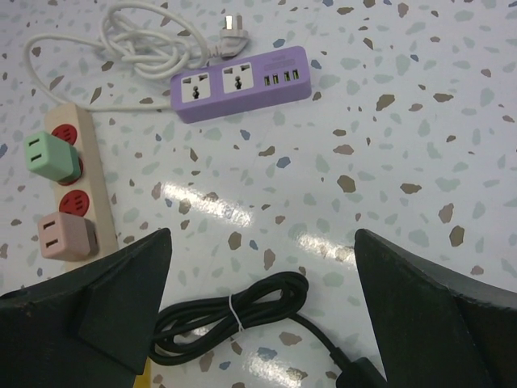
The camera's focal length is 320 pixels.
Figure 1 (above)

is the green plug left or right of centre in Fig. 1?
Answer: Left.
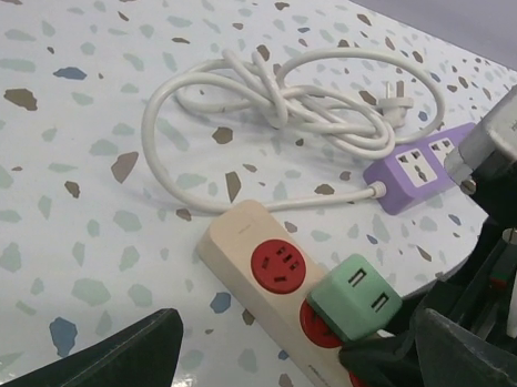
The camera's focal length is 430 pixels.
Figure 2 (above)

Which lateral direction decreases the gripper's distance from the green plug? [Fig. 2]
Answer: Right.
